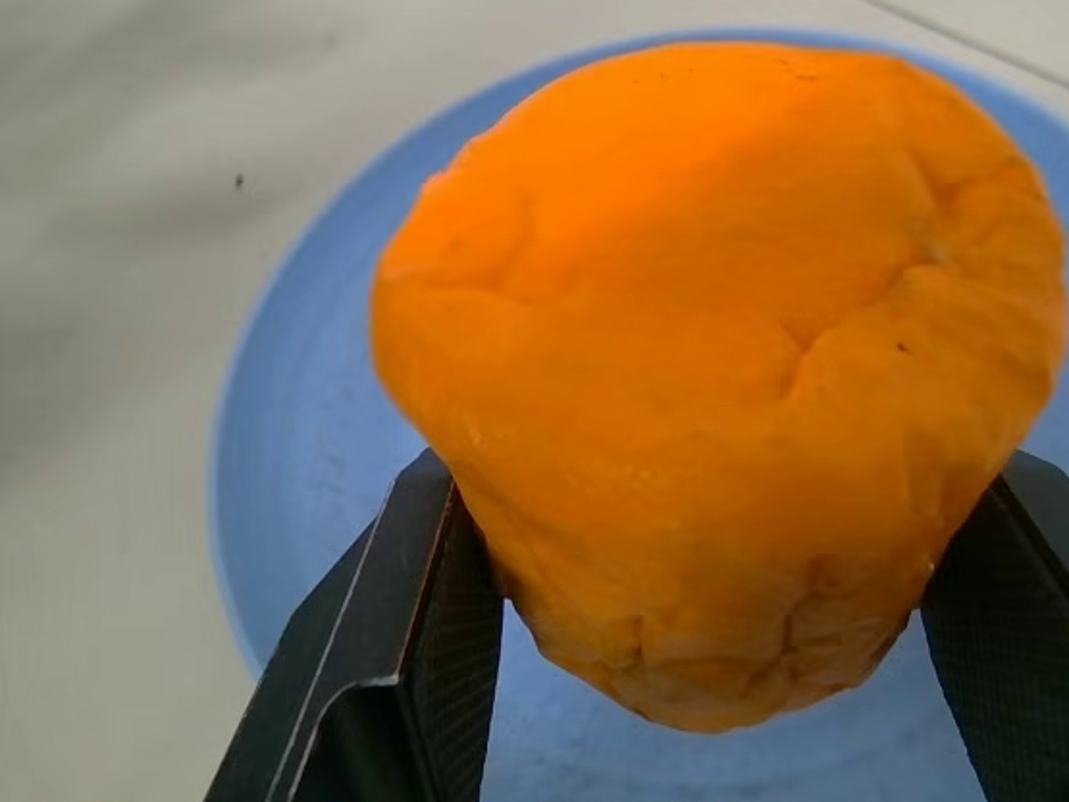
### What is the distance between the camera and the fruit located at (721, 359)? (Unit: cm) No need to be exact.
6 cm.

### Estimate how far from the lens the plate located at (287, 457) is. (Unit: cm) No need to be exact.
Depth: 17 cm.

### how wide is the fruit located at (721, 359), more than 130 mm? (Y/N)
N

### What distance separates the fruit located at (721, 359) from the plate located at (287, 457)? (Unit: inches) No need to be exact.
They're about 5 in apart.

